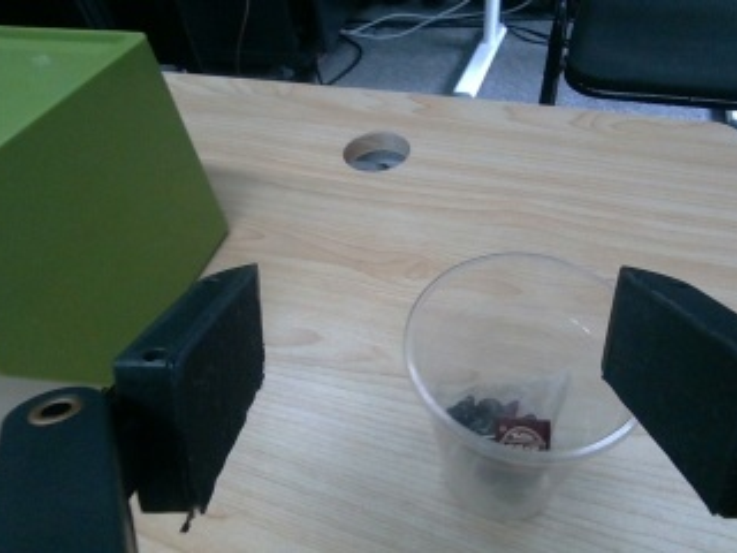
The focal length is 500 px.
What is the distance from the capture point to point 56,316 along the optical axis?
0.213 metres

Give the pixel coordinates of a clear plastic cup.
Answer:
(519,381)

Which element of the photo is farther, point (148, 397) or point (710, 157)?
point (710, 157)

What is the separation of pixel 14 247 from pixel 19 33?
0.141m

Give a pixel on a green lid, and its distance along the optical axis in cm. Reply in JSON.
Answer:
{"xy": [44, 194], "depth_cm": 20.0}

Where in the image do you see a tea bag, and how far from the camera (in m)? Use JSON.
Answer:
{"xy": [507, 425], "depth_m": 0.181}

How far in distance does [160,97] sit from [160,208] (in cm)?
5.5

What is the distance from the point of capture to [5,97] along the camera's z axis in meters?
0.215

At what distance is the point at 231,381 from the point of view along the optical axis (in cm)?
8.5

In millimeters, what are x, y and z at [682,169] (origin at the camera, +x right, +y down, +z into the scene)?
(206, -70, 319)

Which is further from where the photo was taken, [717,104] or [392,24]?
[392,24]

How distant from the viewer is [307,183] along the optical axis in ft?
1.167

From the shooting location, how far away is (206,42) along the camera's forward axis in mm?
1382

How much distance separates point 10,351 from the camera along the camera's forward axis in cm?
19.6

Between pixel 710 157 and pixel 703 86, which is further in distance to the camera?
pixel 703 86

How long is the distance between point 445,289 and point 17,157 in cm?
16.4

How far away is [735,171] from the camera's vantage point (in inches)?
12.30

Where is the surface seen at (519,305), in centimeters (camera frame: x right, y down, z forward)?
(5.3, 1.0, 17.5)

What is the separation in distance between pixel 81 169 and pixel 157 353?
0.182m

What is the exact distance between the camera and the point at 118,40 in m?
0.239
